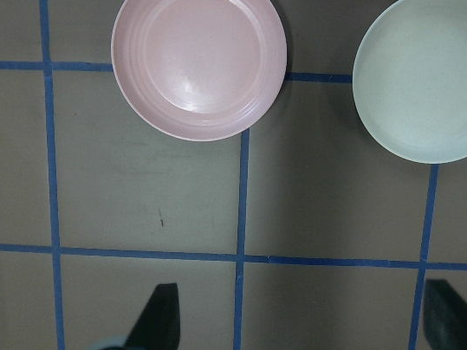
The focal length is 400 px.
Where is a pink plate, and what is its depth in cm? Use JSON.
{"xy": [198, 41], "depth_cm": 47.6}
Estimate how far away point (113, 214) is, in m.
0.52
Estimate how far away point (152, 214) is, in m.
0.52
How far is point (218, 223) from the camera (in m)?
0.52
